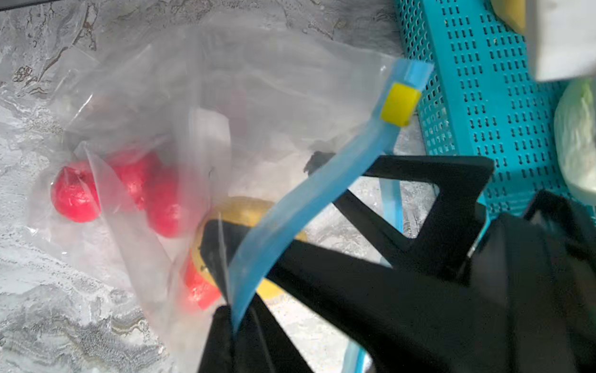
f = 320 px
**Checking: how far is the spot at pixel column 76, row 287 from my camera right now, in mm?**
It's 324 millimeters away.

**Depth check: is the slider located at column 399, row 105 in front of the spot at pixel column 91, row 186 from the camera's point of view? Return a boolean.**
true

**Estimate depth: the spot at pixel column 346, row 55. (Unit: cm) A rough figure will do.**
39 centimeters, roughly.

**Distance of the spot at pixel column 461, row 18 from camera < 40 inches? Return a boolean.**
true

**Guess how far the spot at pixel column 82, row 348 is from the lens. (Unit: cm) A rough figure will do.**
Depth: 32 centimeters.

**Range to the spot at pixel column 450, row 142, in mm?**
I'd say 338 millimeters.

